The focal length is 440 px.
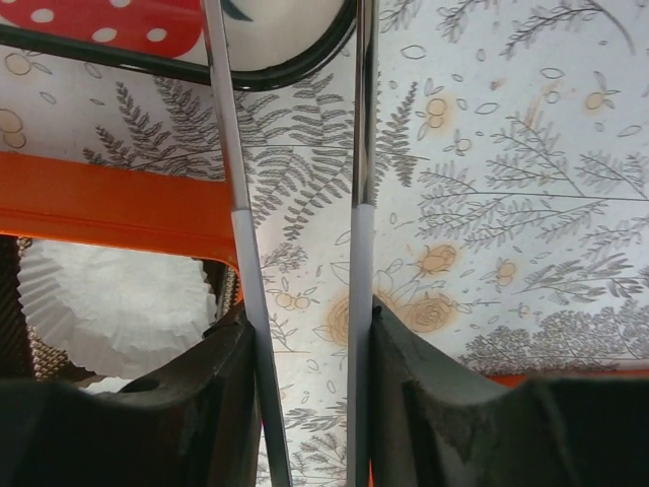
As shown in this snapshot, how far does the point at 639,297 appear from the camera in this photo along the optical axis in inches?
11.18

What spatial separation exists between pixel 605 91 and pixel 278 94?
0.154m

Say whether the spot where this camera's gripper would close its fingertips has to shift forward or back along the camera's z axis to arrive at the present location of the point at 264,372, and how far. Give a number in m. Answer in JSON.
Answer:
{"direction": "back", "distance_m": 0.032}

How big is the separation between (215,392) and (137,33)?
143 millimetres

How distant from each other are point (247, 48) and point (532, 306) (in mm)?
222

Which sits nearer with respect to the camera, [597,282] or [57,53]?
[57,53]

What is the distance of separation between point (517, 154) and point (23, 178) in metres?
0.217

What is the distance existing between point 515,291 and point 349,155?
0.455 feet

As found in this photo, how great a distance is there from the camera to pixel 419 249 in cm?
23.8

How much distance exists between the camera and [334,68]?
184 mm

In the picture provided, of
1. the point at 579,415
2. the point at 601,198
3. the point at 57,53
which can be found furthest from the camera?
the point at 601,198

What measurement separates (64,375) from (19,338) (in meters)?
0.036

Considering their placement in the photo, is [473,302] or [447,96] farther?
[473,302]

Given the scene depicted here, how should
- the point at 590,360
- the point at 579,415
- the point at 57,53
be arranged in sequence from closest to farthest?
the point at 579,415 < the point at 57,53 < the point at 590,360

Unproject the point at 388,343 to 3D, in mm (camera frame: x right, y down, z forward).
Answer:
(14, 22, 98)

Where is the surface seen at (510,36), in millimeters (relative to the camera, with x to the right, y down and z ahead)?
(80, -89, 189)

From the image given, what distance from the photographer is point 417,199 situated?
0.729ft

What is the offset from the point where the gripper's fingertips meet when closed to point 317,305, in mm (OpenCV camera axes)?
(-1, 15, 99)

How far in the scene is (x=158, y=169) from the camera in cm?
19.5

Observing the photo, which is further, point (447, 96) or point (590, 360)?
point (590, 360)

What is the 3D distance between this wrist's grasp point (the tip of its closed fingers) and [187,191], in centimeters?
7.9

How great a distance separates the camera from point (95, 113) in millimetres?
179

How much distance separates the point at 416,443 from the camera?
6.6 centimetres

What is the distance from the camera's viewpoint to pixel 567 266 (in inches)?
10.27

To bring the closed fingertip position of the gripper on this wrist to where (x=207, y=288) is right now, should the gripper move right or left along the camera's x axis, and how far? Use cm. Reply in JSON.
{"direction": "left", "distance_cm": 5.8}

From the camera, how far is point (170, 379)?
0.076 m

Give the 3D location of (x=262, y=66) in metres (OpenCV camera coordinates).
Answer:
(-0.025, -0.070, 0.175)
